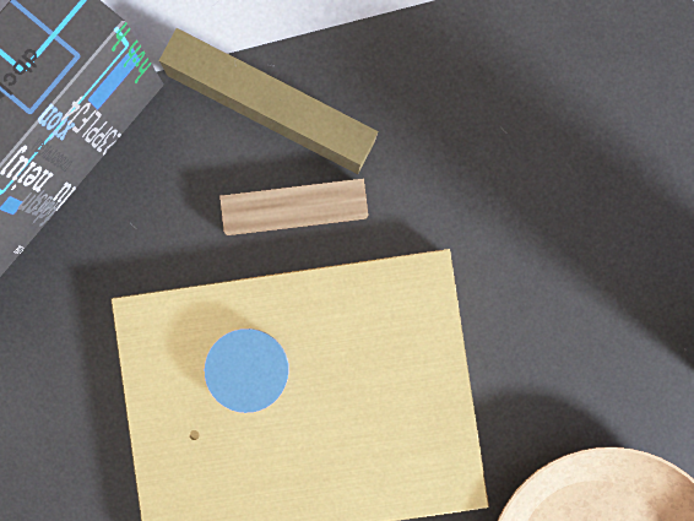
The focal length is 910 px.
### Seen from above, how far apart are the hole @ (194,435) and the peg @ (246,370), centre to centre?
38 mm

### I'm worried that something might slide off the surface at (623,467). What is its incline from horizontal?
46 deg

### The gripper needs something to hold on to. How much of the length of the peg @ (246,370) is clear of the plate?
14 mm

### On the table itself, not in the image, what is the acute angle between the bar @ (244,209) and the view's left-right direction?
7 deg

